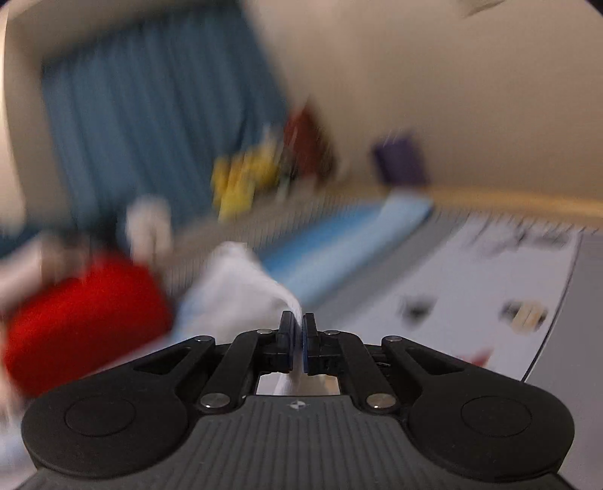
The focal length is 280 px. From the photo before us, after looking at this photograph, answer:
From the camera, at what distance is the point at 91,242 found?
723 millimetres

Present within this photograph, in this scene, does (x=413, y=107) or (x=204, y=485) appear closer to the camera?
(x=204, y=485)

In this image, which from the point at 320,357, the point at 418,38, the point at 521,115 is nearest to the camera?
the point at 320,357

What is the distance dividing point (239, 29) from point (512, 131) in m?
2.020

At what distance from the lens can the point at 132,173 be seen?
1.564 meters

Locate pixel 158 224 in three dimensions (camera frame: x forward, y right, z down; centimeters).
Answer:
(115.0, -62.7, -13.1)

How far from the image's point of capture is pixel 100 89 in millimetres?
1341

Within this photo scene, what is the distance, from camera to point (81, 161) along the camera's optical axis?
1.389 m

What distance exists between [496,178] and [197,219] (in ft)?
5.591

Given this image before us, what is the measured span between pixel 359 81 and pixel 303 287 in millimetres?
1129

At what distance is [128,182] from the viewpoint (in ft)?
5.124

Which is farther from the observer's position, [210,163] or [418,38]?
[210,163]

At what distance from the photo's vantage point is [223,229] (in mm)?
1212

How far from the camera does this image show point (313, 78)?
1232mm

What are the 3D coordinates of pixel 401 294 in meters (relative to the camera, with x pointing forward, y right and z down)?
(0.509, 0.195, 0.078)

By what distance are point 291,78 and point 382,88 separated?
0.484 m

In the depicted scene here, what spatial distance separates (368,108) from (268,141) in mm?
679

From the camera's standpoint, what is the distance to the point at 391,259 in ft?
2.128

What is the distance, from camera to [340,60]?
1210 millimetres

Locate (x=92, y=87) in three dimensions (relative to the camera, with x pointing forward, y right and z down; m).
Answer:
(1.308, -1.443, -1.165)

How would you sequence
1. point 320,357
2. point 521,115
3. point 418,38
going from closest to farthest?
point 320,357, point 521,115, point 418,38

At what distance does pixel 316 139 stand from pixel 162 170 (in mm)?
1053

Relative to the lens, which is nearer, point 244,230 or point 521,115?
point 521,115
